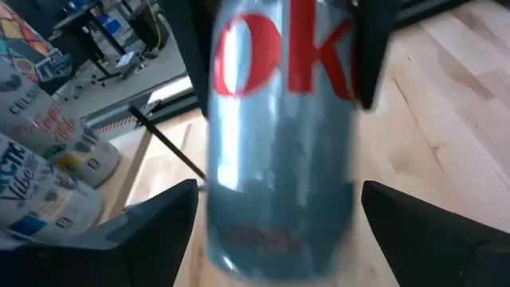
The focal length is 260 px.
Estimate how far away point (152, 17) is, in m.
3.767
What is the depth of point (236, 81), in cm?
8.7
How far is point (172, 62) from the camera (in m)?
3.315
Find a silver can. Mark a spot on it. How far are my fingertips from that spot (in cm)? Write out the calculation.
Where the fingertips would meet: at (281, 191), depth ≈ 11.0 cm
Silver can: at (282, 108), depth ≈ 8.3 cm
Forward = object depth - fingertip depth = 8.3 - 11.0 = -2.7 cm
Right of the fingertips ≈ -0.2 cm
Down from the fingertips ≈ -3.1 cm
Straight-line distance = √(forward² + right² + down²) = √((-2.7)² + (-0.2)² + (-3.1)²) = 4.1 cm
